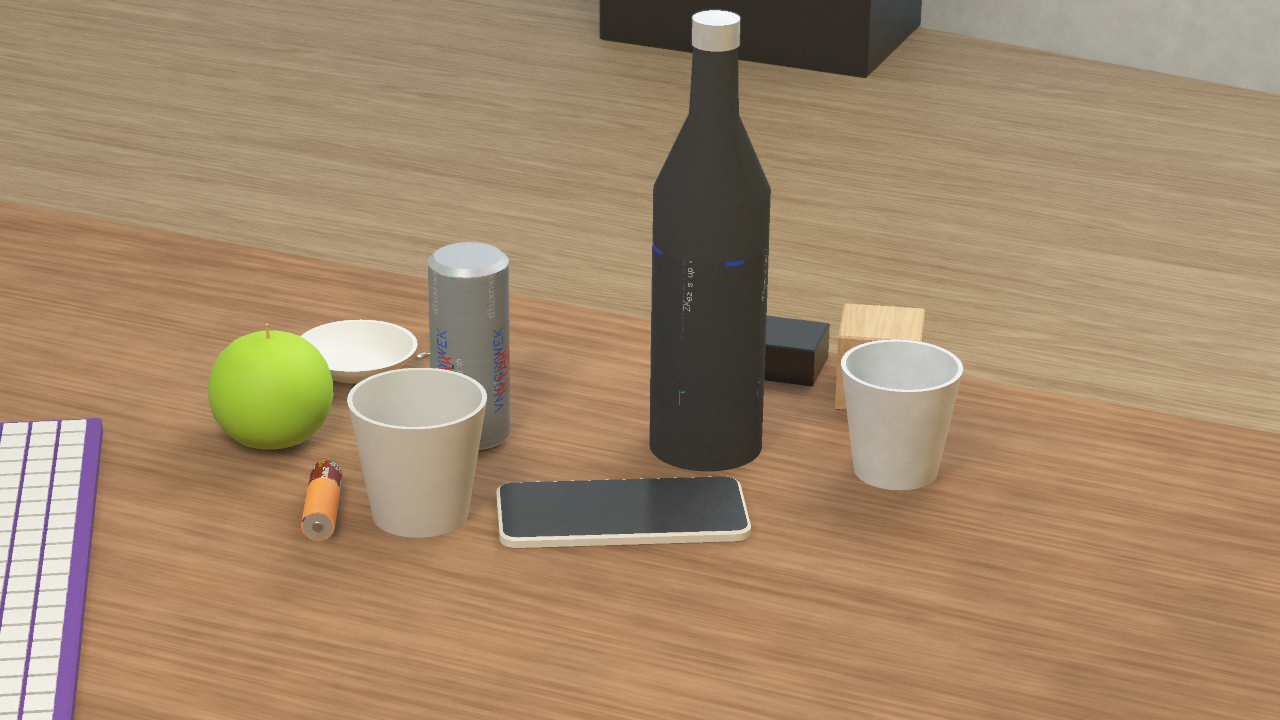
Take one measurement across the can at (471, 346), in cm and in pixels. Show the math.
Real span ≈ 5.2 cm
Opposite edges: (430, 348), (509, 346)
Apparent span = √((509 - 430)² + (348 - 346)²) = 79 px
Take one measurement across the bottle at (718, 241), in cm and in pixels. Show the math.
Real span ≈ 7.5 cm
Opposite edges: (652, 240), (768, 242)
Apparent span = √((768 - 652)² + (242 - 240)²) = 116 px
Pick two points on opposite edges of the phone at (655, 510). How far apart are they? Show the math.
Real span ≈ 15.8 cm
Opposite edges: (498, 516), (746, 508)
Apparent span = √((746 - 498)² + (516 - 508)²) = 248 px
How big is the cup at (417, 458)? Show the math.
Real span ≈ 11.1 cm
Opposite edges: (417, 368), (417, 537)
Apparent span = 537 - 368 = 169 px
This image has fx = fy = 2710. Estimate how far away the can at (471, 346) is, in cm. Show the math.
Depth = focal length · real span / apparent span = 2710 · 5.2 / 79 = 178.4 cm
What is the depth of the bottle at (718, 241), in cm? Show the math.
Depth = focal length · real span / apparent span = 2710 · 7.5 / 116 = 175.2 cm
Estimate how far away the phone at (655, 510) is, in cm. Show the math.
Depth = focal length · real span / apparent span = 2710 · 15.8 / 248 = 172.7 cm
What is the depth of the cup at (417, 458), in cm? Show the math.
Depth = focal length · real span / apparent span = 2710 · 11.1 / 169 = 178.0 cm
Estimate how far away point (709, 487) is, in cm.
175.4
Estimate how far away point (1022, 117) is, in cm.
449.5
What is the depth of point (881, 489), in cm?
177.2
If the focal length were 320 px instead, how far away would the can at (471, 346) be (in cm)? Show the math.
Depth = focal length · real span / apparent span = 320 · 5.2 / 79 = 21.1 cm
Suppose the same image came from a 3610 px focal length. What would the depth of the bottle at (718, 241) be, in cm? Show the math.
Depth = focal length · real span / apparent span = 3610 · 7.5 / 116 = 233.4 cm
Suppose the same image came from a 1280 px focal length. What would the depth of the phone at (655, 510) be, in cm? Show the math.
Depth = focal length · real span / apparent span = 1280 · 15.8 / 248 = 81.5 cm
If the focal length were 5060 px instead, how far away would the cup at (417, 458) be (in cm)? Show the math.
Depth = focal length · real span / apparent span = 5060 · 11.1 / 169 = 332.3 cm
